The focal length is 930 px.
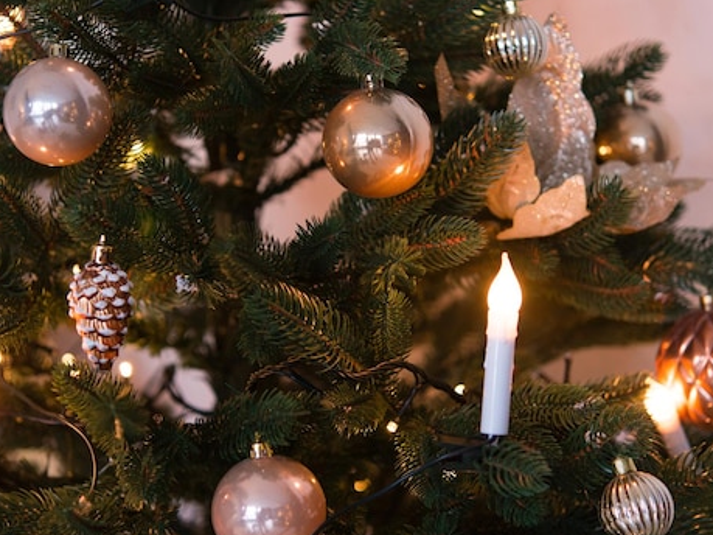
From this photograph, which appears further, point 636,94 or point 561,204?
point 636,94

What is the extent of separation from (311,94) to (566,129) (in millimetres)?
219

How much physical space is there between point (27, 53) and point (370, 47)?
0.87ft

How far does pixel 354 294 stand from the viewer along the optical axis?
0.63m

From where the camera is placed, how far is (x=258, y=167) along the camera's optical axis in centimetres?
78

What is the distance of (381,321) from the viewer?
556 millimetres

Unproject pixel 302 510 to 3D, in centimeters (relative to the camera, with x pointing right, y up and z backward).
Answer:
(-3, -14, -55)

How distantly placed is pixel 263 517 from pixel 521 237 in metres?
0.29

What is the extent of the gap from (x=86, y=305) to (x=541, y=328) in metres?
0.44

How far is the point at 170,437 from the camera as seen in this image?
0.57m

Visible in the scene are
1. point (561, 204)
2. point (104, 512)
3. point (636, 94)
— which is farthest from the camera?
point (636, 94)

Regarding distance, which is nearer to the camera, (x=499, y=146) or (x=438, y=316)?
(x=499, y=146)

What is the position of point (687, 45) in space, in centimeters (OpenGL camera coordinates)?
(37, 25, -105)

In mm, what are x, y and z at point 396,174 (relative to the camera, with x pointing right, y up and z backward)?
(26, 59, -593)

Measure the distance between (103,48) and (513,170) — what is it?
0.30 metres

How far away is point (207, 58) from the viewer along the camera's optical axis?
63 centimetres

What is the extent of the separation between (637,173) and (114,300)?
0.43m

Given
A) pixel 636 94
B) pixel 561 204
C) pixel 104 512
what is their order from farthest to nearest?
1. pixel 636 94
2. pixel 561 204
3. pixel 104 512

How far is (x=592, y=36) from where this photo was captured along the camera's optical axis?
1082 millimetres

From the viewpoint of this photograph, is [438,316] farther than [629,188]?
Yes

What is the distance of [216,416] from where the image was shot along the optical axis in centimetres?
59

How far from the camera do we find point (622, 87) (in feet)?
2.79

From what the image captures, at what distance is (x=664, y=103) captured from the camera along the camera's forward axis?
3.47 feet
